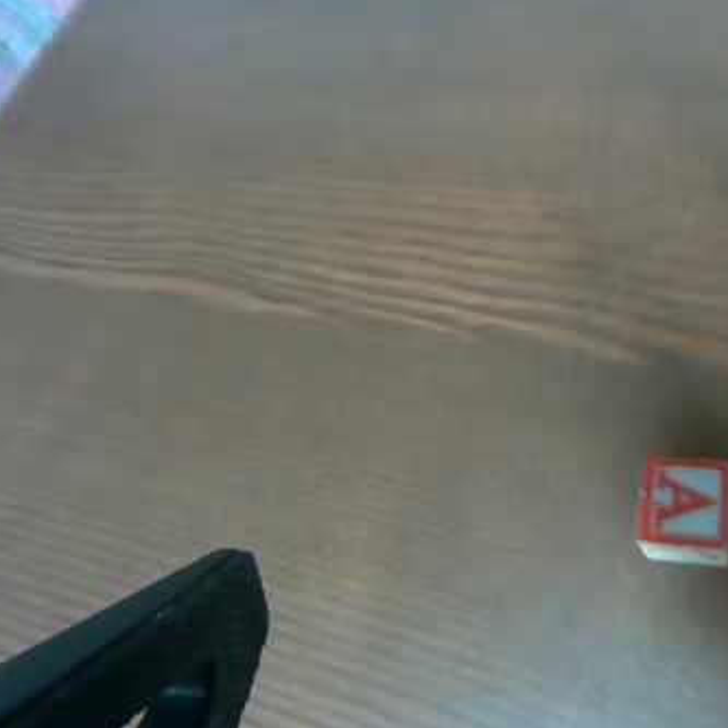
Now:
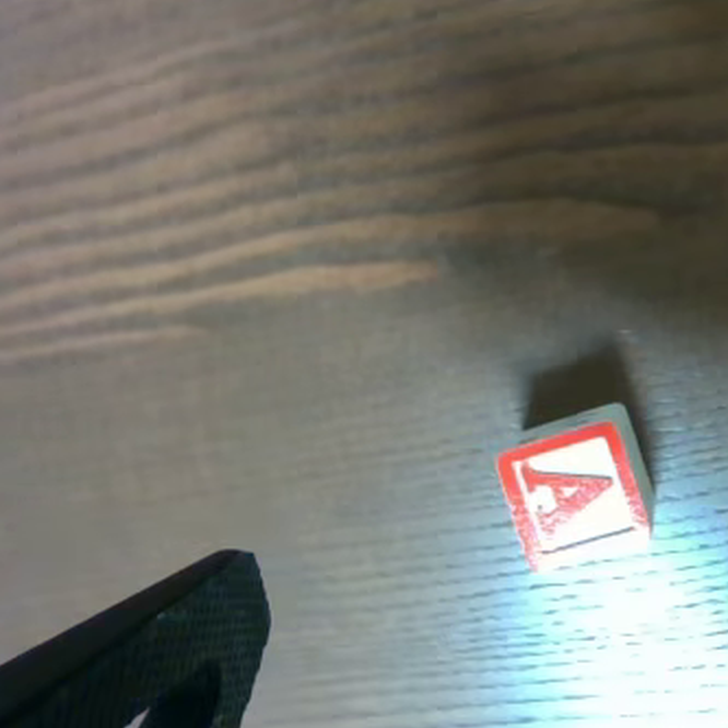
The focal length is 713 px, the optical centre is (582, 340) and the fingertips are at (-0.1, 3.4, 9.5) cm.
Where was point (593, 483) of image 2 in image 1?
[702, 499]
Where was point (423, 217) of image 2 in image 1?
[651, 328]
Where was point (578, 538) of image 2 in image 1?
[676, 532]
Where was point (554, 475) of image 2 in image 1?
[678, 484]
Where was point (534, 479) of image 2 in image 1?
[664, 481]
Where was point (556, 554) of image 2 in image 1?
[657, 538]
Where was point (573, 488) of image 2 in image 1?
[687, 497]
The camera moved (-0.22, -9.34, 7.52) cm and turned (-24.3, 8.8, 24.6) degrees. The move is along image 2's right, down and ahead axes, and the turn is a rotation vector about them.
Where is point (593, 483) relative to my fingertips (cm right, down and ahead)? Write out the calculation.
In image 1: (702, 499)
Lens distortion: small
With the camera's turn undone = (702, 499) rotated by (24.3, -8.8, -24.6) degrees = (583, 160)
Shift in y = 160 - 483 = -323 px
Pixels from centre = 160 - 340 = -180 px
Depth = (focal length * move down - pixels from centre * move ahead) / shift = (713 * (-9.34) - (-180) * 7.52) / (-323) = (-6659.42 - (-1353.6)) / (-323) = -5305.82 / (-323) = 16.4 cm
Right of the camera = (x - centre x) * depth / focal length = (593 - 582) * 16.4 / 713 = 0.3 cm
Down from the camera = (y - centre y) * depth / focal length = (483 - 340) * 16.4 / 713 = 3.3 cm
Offset = (right, down, depth) - fingertips = (0.3, 3.3, 16.4) - (-0.1, 3.4, 9.5) = (0.4, -0.1, 6.9) cm
Would the fingertips close on that exact spot? no
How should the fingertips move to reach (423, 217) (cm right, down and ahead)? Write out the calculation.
In image 1: (651, 328)
Lens distortion: small
With the camera's turn undone = (651, 328) rotated by (24.3, -8.8, -24.6) degrees = (462, 6)
Shift in y = 6 - 217 = -211 px
Pixels from centre = 6 - 340 = -334 px
Depth = (focal length * move down - pixels from centre * move ahead) / shift = (713 * (-9.34) - (-334) * 7.52) / (-211) = (-6659.42 - (-2511.68)) / (-211) = -4147.74 / (-211) = 19.7 cm
Right of the camera = (x - centre x) * depth / focal length = (423 - 582) * 19.7 / 713 = -4.4 cm
Down from the camera = (y - centre y) * depth / focal length = (217 - 340) * 19.7 / 713 = -3.4 cm
Offset = (right, down, depth) - fingertips = (-4.4, -3.4, 19.7) - (-0.1, 3.4, 9.5) = (-4.3, -6.8, 10.2) cm
Would the fingertips close on that exact spot? no
